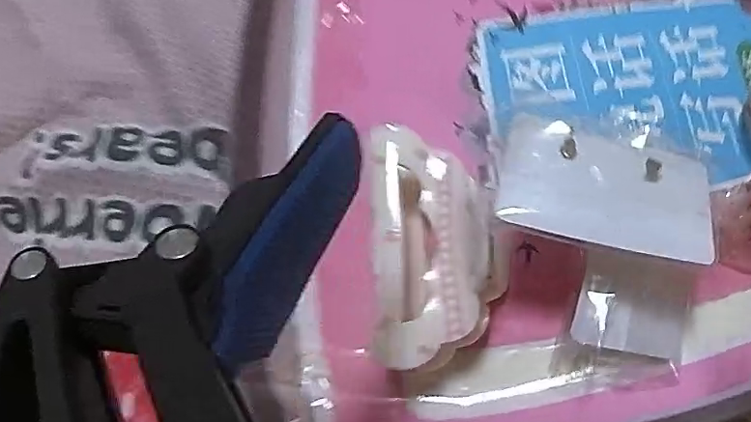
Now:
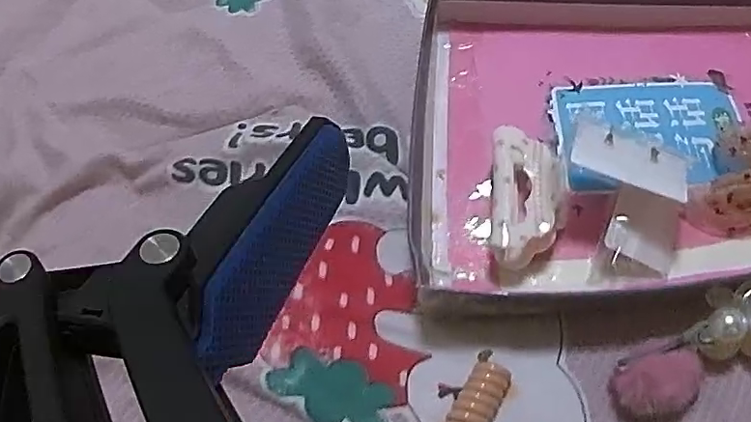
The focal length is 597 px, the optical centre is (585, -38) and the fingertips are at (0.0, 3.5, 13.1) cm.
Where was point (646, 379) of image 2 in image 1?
out of view
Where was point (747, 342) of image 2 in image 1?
out of view
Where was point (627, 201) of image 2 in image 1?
[607, 261]
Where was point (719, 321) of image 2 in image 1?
out of view
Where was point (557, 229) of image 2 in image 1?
[490, 302]
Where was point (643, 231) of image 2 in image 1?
[636, 299]
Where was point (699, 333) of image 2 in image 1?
out of view
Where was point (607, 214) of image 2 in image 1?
[574, 279]
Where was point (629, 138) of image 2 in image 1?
[607, 131]
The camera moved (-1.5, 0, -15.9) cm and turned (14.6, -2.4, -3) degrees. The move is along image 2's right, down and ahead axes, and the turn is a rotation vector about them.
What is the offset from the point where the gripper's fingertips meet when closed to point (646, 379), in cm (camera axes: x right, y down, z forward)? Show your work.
Match in image 1: out of view, so can't triangulate
Estimated depth ≈ 20.8 cm
Right of the camera ≈ 2.6 cm
Down from the camera ≈ 17.8 cm
From the fingertips = (right, down, depth) - fingertips = (2.6, 17.8, 20.8) - (0.0, 3.5, 13.1) = (2.6, 14.3, 7.7) cm
Is that point where the fingertips would close? no
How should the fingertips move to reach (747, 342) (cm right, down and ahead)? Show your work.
Match in image 1: out of view, so can't triangulate
Estimated depth ≈ 23.4 cm
Right of the camera ≈ 7.7 cm
Down from the camera ≈ 18.1 cm
From the fingertips = (right, down, depth) - fingertips = (7.7, 18.1, 23.4) - (0.0, 3.5, 13.1) = (7.7, 14.6, 10.3) cm
Is that point where the fingertips would close? no
